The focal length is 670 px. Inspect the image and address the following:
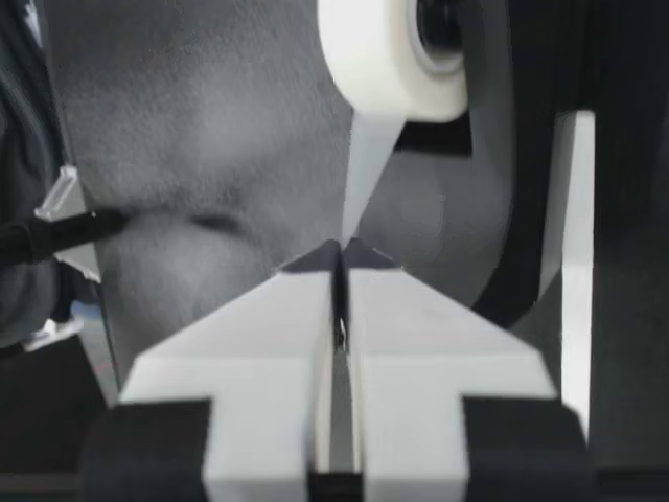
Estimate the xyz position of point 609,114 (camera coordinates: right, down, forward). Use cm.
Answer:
(7.7, -4.1, 18.4)

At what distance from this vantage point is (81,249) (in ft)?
1.363

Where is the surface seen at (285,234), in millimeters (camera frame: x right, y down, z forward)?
(-20, -11, 293)

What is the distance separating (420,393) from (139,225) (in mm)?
336

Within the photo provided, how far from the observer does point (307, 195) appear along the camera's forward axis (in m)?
0.276

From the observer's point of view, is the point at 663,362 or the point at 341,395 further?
the point at 341,395

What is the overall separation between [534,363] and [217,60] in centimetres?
25.3

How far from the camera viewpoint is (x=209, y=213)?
32.7 centimetres

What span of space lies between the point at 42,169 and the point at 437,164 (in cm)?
69.4

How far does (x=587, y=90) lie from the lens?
0.611ft

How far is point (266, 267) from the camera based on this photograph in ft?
1.017

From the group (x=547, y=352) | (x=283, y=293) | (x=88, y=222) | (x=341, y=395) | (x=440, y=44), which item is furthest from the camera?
(x=88, y=222)

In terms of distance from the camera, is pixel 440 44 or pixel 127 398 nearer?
pixel 127 398

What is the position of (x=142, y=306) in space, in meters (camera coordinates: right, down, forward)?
(-0.114, 0.028, 0.403)

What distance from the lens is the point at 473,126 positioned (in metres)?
0.171

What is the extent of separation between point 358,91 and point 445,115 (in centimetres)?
2.4

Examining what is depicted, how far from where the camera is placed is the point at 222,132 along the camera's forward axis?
0.302 meters

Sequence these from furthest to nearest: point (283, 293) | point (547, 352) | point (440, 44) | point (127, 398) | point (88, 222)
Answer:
point (88, 222), point (547, 352), point (440, 44), point (283, 293), point (127, 398)

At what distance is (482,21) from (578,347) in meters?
0.111

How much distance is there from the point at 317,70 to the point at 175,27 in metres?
0.089

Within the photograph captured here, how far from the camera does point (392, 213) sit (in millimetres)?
206

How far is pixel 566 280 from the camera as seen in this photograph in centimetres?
21.0

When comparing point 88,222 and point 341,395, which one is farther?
point 88,222
